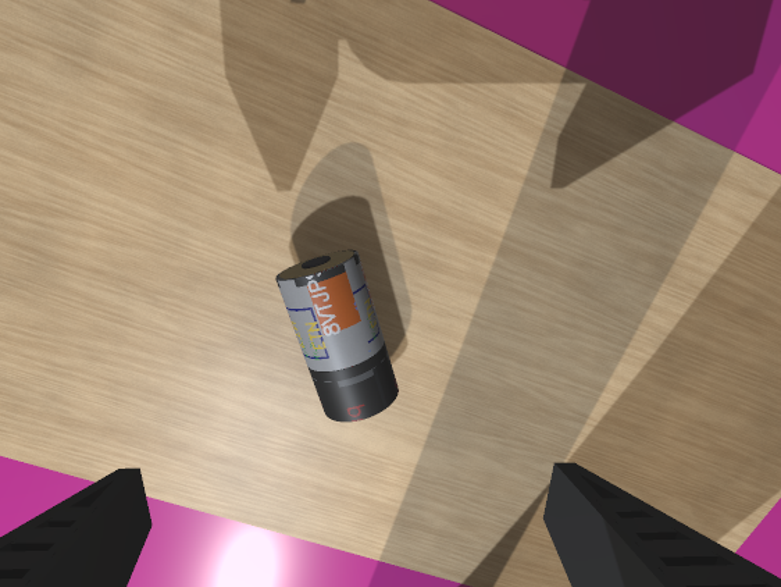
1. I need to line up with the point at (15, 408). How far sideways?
6.0 inches left.
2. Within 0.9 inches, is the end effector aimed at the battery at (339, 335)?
Yes.
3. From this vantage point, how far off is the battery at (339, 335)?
6.1 inches.
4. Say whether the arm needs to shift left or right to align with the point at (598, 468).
Right.
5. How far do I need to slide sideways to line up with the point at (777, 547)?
9.4 inches right.
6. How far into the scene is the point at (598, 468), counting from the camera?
8.6 inches.
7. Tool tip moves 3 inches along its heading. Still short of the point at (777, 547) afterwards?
Yes.
